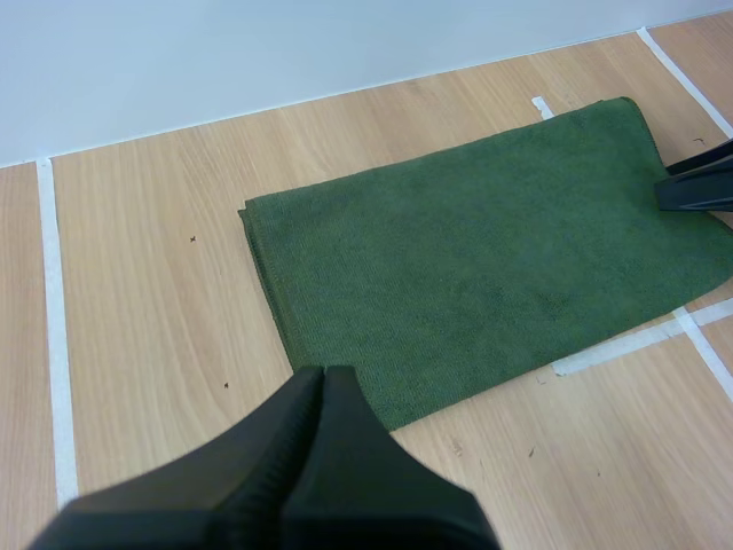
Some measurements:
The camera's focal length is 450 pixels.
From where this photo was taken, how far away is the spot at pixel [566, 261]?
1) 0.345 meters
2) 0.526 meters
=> 1) 0.345 meters
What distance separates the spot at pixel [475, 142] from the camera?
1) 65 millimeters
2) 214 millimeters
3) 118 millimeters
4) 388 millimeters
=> 4) 388 millimeters
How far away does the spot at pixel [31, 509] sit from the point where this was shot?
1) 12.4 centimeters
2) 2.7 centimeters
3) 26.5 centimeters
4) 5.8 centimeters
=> 3) 26.5 centimeters
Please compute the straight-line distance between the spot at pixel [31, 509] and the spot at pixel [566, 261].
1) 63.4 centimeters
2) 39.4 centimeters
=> 2) 39.4 centimeters
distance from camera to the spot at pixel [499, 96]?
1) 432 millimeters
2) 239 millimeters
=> 1) 432 millimeters
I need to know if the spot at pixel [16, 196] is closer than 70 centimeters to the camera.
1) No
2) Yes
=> 2) Yes
